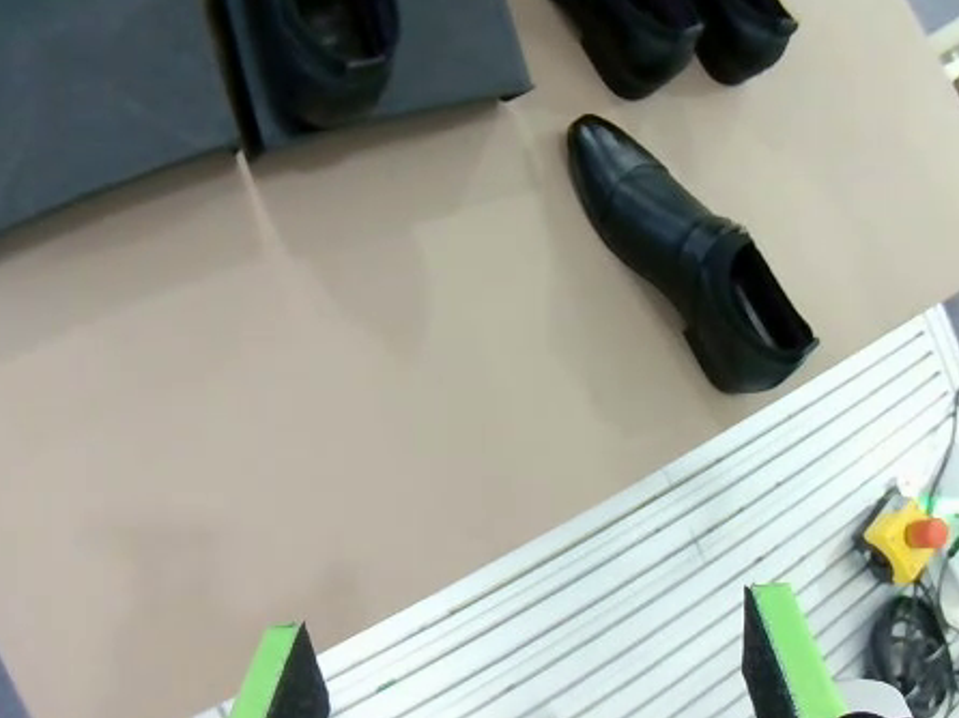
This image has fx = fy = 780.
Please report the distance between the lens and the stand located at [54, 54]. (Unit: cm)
around 41.6 cm
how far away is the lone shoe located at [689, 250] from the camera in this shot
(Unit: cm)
around 58.0 cm
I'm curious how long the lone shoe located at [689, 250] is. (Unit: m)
around 0.270 m
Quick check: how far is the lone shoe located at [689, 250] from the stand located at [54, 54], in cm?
around 48.1 cm
